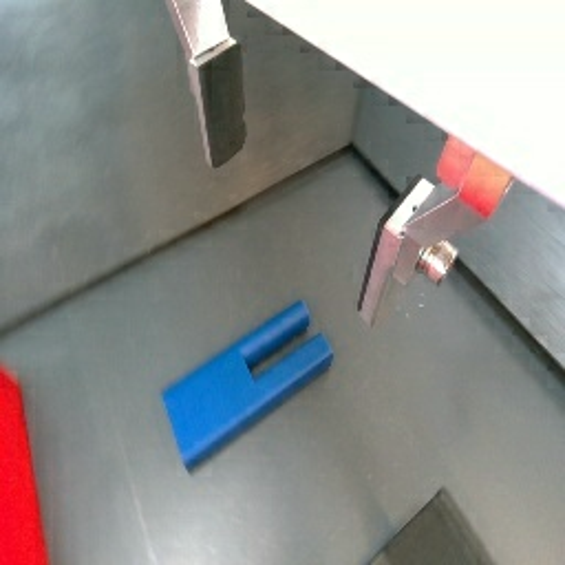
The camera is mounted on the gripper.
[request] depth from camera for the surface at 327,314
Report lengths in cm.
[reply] 24.5 centimeters.
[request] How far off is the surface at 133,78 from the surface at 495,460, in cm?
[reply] 30.1 centimeters.
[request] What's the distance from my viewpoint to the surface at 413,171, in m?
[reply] 0.284 meters.
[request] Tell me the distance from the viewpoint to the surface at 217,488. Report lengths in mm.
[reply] 191 millimeters.
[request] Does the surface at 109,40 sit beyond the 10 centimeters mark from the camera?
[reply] Yes.
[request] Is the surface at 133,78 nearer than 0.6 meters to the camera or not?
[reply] Yes.
